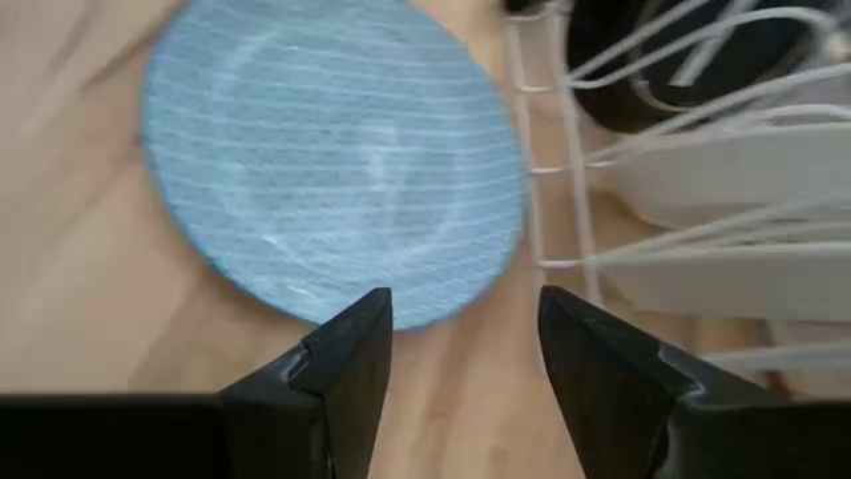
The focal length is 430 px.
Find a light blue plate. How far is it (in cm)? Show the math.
Position in the image: (335, 152)
Endpoints: (152, 164), (521, 164)
Span in pixels = 521 - 152 = 369 px
True span ≈ 21.0 cm
Distance from the camera = focal length · true span / span in pixels = 430 · 21.0 / 369 = 24.5 cm
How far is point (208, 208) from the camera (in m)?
0.193
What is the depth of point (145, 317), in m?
0.188
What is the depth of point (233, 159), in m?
0.209
